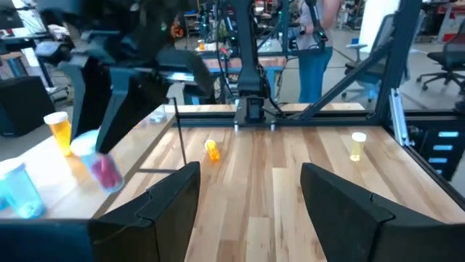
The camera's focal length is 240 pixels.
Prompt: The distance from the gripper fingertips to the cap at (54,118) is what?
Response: 34.4 centimetres

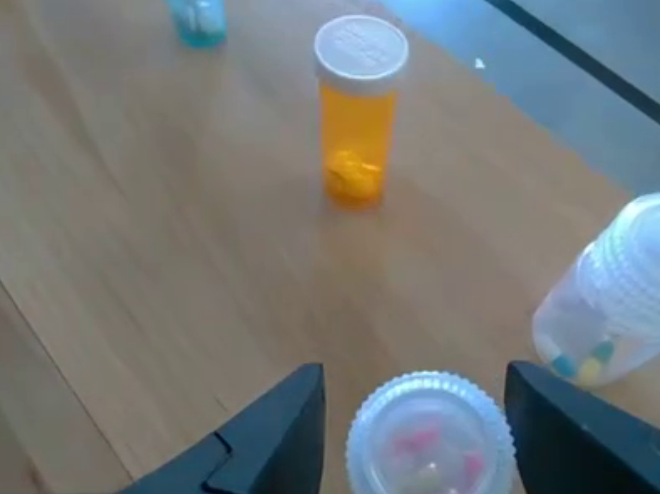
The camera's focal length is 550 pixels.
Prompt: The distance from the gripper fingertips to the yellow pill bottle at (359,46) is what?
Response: 9.4 centimetres

